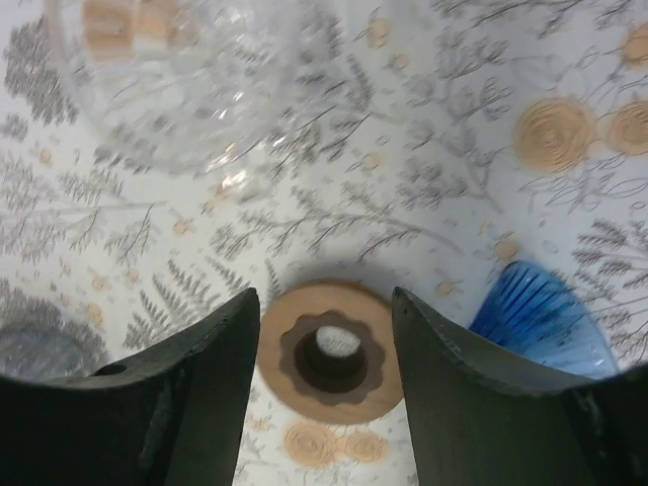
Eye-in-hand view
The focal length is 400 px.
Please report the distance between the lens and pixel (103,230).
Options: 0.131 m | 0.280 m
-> 0.280 m
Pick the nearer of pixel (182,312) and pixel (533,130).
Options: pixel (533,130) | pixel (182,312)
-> pixel (533,130)
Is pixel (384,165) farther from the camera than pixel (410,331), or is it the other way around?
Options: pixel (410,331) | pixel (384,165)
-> pixel (384,165)
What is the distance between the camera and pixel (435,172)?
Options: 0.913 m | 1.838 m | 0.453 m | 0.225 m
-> 0.225 m
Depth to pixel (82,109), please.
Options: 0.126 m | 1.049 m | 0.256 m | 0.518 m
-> 0.256 m
